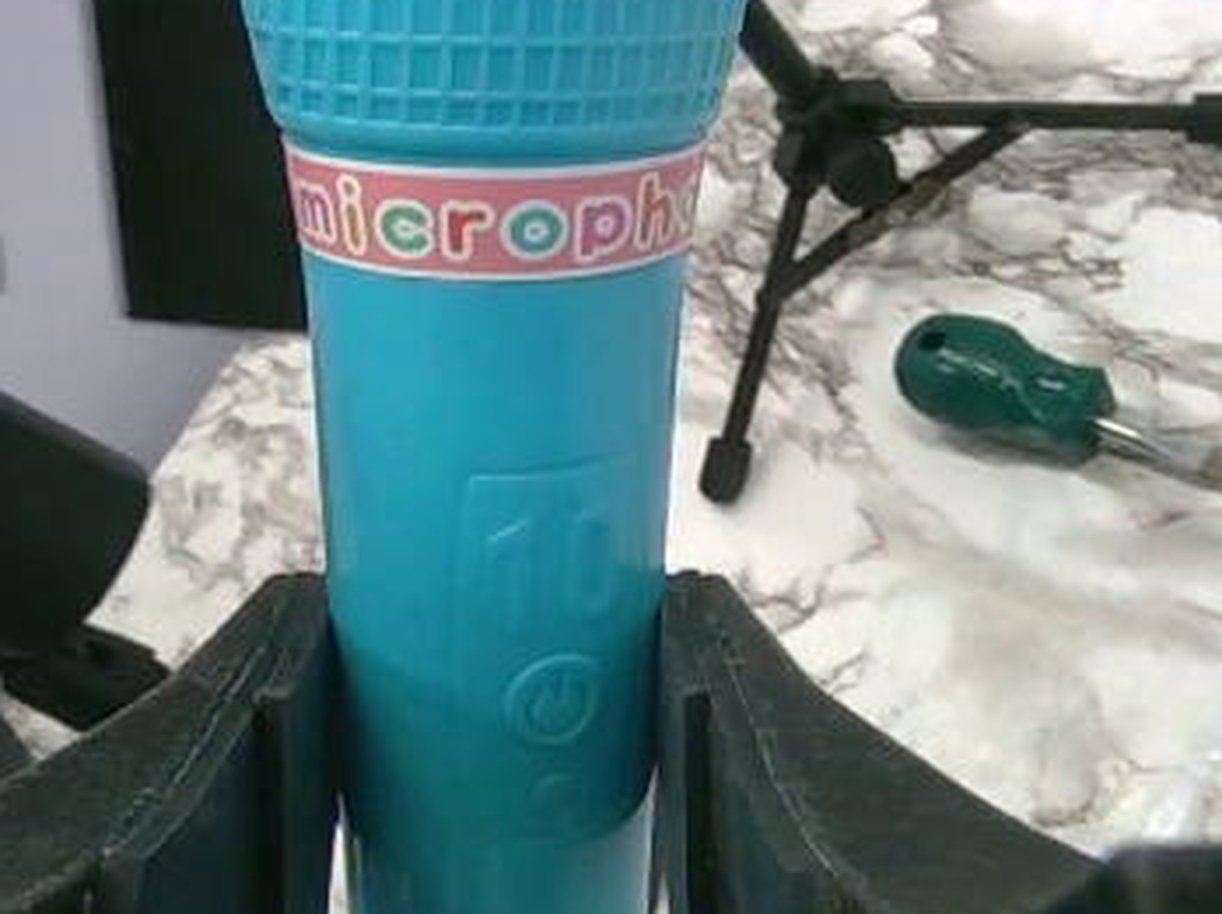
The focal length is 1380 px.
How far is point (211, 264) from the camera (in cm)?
19.1
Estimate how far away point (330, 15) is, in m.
0.100
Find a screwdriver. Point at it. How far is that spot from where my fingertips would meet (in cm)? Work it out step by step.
Where the fingertips would meet: at (506, 614), depth ≈ 14.9 cm
Screwdriver: at (968, 372), depth ≈ 38.5 cm
Ahead = object depth − fingertip depth = 38.5 − 14.9 = 23.6 cm
Right of the fingertips ≈ 12.0 cm
Down from the fingertips ≈ -3.6 cm
Straight-line distance = √(ahead² + right² + down²) = √(23.6² + 12.0² + (-3.6)²) = 26.7 cm
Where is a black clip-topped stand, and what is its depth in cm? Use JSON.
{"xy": [838, 124], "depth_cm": 41.8}
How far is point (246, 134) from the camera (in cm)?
18.2
